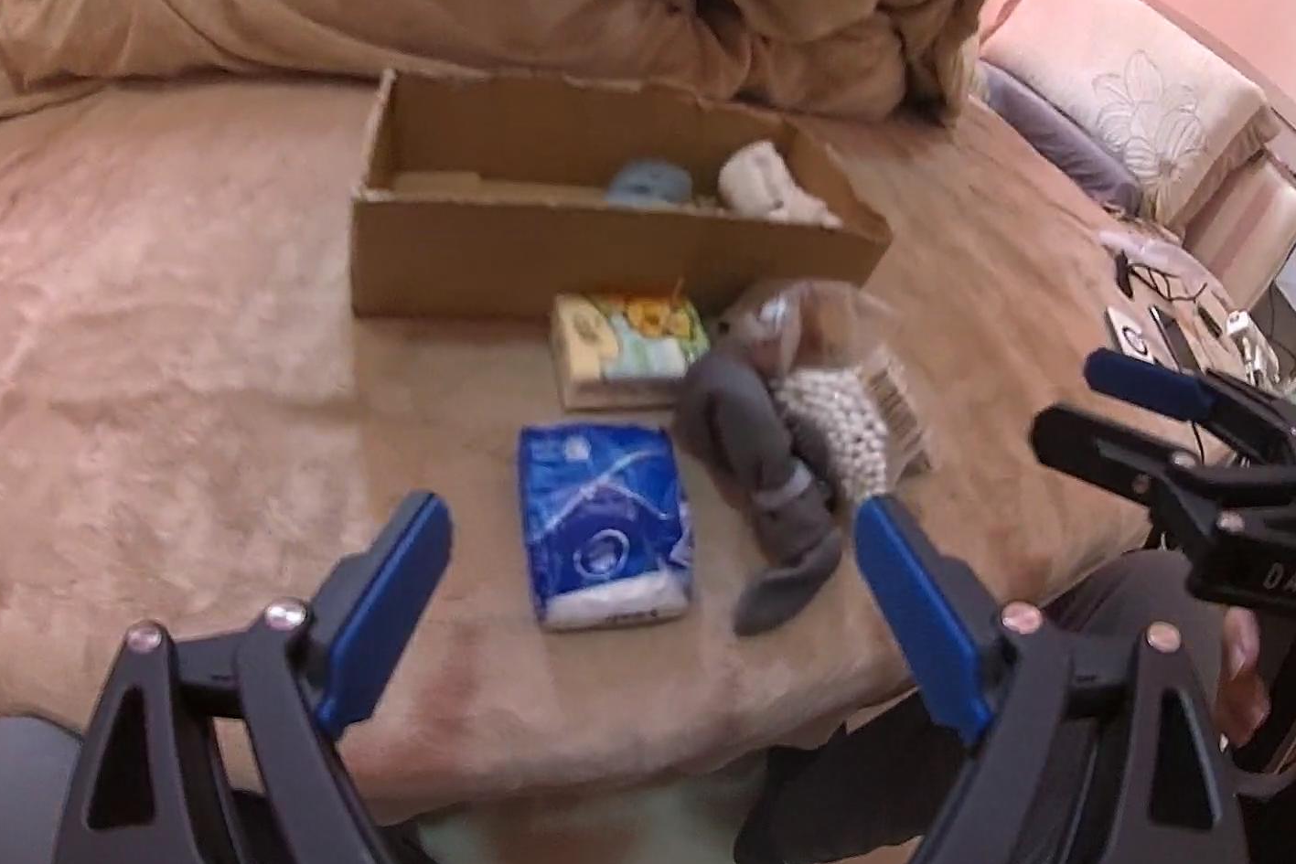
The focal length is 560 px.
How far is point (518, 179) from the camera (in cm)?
31.5
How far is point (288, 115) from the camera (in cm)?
32.7
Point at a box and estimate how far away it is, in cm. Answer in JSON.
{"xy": [481, 209], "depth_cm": 19.2}
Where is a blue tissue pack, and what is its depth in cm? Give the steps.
Location: (604, 506)
Edges: (523, 531), (688, 516)
Apparent span = √((688 - 523)² + (531 - 516)²) = 166 px
Real span ≈ 5.9 cm
Distance from the camera = focal length · real span / apparent span = 560 · 5.9 / 166 = 19.9 cm
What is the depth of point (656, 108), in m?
0.308
